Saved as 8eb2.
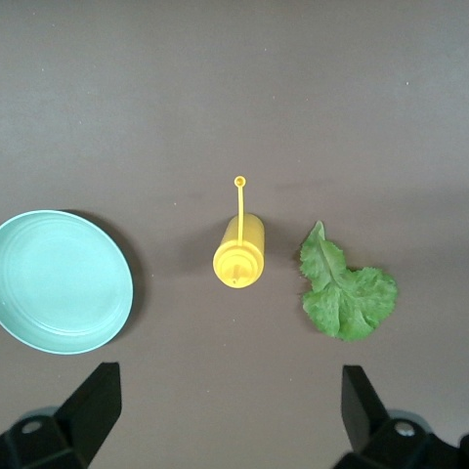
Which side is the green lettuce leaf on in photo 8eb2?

Right.

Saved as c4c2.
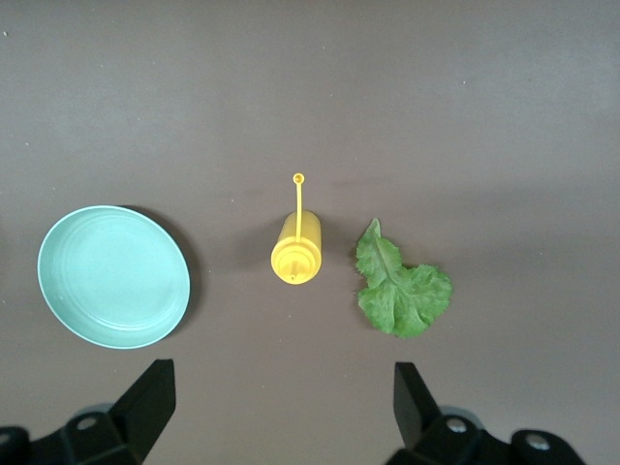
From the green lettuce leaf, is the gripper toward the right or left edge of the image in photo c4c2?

Left.

